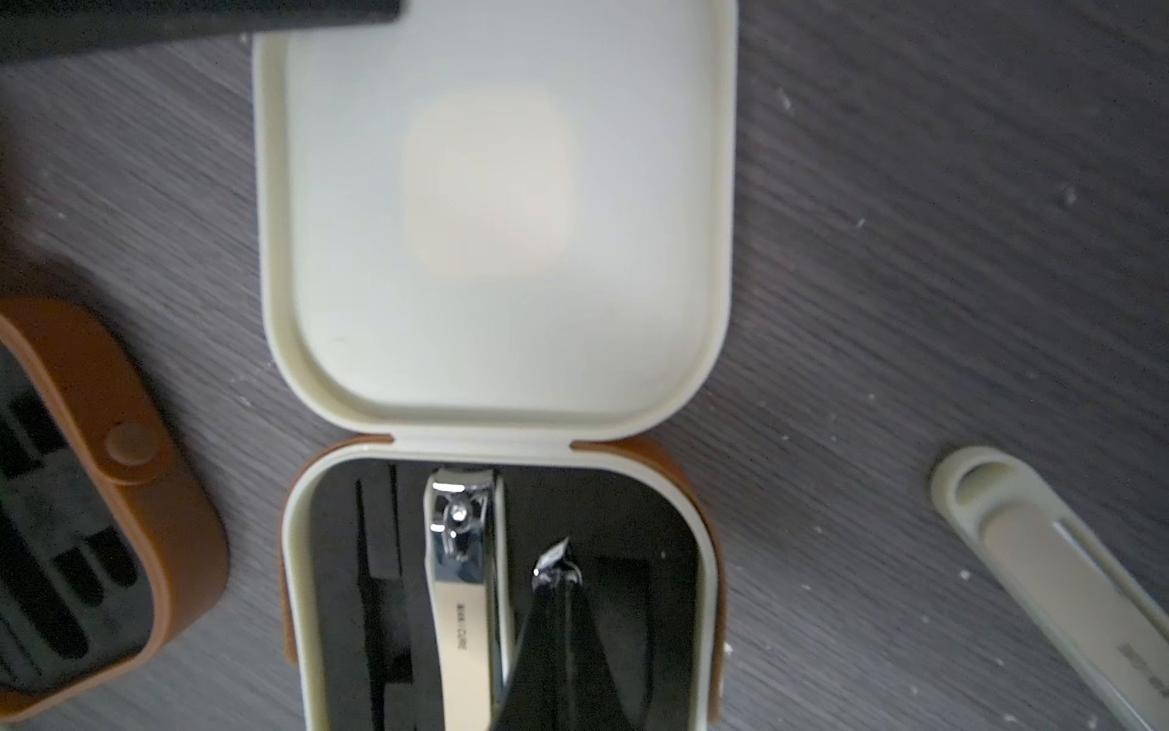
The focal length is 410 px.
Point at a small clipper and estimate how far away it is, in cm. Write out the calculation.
Pixel: (464, 496)
Edge pixels: (431, 601), (506, 596)
Span in the image = sqrt((506 - 431)^2 + (601 - 596)^2) = 75 px
Actual span ≈ 1.8 cm
Depth = focal length * actual span / span in the image = 410 * 1.8 / 75 = 9.8 cm
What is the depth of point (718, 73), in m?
0.087
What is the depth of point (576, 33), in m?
0.084
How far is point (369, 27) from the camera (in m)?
0.087
